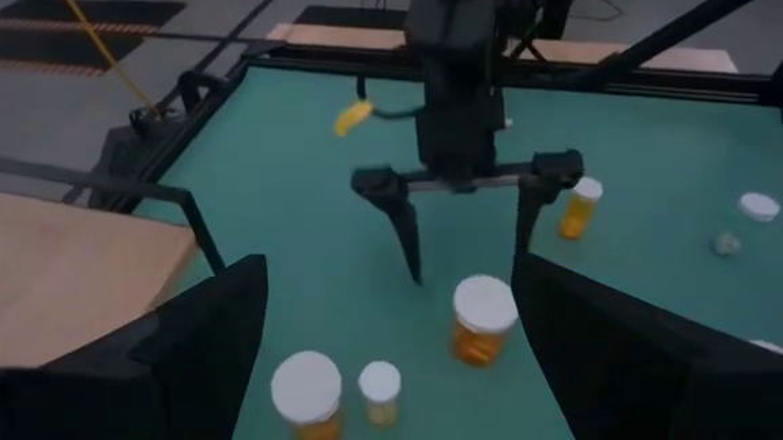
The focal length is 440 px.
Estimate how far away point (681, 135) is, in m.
0.521
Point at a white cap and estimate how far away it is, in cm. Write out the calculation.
Pixel: (307, 380)
Edges: (271, 388), (341, 388)
Size in the image = 341 − 271 = 70 px
True size ≈ 4.4 cm
Depth = focal length × true size / size in the image = 440 × 4.4 / 70 = 27.7 cm
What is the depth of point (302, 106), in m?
0.621
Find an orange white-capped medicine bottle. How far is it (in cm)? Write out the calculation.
Pixel: (587, 192)
Edges: (566, 237), (594, 178)
Size in the image = √((594 − 566)² + (237 − 178)²) = 65 px
True size ≈ 6.3 cm
Depth = focal length × true size / size in the image = 440 × 6.3 / 65 = 42.6 cm
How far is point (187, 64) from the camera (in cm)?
256.6
